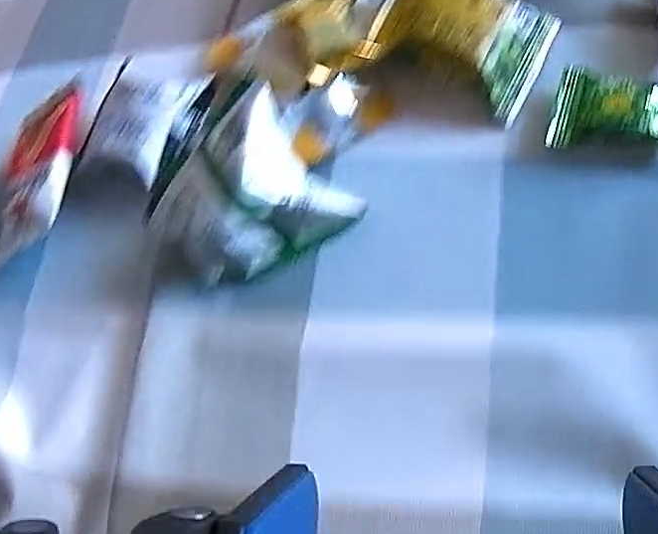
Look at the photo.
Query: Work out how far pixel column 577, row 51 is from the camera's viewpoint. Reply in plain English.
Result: Pixel column 577, row 51 sits about 27.0 centimeters away.
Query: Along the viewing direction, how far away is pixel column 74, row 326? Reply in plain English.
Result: Roughly 27.9 centimeters from the viewpoint.
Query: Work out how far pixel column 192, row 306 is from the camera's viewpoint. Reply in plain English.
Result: About 26.5 centimeters from the camera.
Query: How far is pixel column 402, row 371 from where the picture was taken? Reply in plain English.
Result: Somewhere near 23.5 centimeters.
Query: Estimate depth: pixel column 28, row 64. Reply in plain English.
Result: The depth is 35.8 centimeters.
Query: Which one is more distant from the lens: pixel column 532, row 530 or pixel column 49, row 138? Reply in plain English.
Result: Farther: pixel column 49, row 138
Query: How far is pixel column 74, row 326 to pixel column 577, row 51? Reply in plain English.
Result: The distance is about 22.4 centimeters.
